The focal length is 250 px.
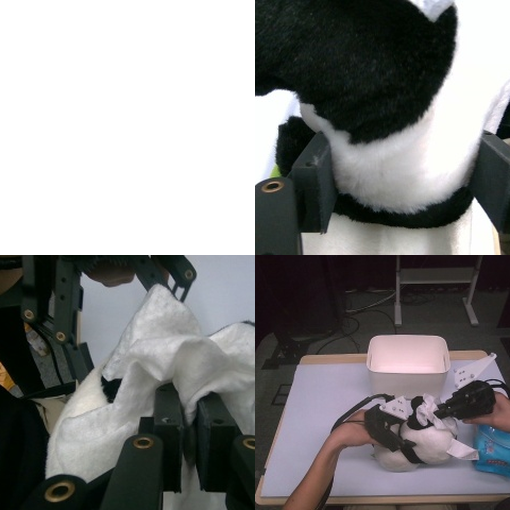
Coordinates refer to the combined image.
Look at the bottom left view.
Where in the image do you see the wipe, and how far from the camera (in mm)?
[186,356], 86 mm

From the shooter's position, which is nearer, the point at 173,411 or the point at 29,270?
the point at 173,411

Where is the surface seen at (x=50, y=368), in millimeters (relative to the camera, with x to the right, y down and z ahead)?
(-382, -68, 1303)

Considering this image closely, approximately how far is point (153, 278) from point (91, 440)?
107 millimetres

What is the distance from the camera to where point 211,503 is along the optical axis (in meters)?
0.09

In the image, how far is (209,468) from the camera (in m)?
0.07

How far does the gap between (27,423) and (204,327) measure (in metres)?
0.33

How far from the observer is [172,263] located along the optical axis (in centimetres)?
15.0

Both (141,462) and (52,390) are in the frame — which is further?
(52,390)

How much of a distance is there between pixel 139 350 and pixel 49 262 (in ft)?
0.36

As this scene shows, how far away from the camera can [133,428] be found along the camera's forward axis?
3.74 inches

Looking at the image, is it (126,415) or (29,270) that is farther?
(29,270)

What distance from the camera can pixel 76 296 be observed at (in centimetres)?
16.2

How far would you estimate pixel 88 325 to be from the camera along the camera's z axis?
1.411ft

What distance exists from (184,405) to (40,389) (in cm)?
64.0

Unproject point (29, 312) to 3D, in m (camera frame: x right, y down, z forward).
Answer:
(-0.058, -0.042, 0.157)

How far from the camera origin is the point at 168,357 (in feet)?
0.28

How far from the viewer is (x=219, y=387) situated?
8.8cm
